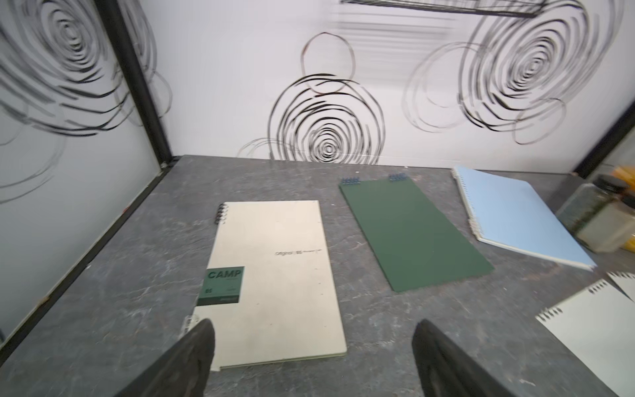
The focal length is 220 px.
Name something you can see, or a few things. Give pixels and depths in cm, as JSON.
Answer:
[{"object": "cream notebook", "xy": [275, 275], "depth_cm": 32.8}]

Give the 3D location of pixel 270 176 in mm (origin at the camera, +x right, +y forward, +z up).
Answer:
(-108, 526, 54)

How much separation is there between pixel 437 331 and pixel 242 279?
0.28 m

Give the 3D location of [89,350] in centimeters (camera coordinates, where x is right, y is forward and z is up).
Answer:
(-25.2, 24.7, -15.7)

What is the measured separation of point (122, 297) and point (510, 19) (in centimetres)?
84.0

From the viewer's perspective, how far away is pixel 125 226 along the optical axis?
0.38 m

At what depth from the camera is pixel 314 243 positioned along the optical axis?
1.235 ft

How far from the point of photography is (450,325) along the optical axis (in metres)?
0.30

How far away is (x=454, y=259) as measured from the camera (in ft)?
1.24

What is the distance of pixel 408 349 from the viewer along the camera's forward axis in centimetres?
27.1

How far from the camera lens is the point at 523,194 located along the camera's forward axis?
20.92 inches

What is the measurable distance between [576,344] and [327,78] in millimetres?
596

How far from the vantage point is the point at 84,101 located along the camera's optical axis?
15.21 inches

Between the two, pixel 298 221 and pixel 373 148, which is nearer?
pixel 298 221

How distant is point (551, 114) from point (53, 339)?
41.00 inches

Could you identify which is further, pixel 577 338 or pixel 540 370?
pixel 577 338

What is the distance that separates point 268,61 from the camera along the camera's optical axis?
0.51 m

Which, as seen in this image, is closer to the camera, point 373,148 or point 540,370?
point 540,370
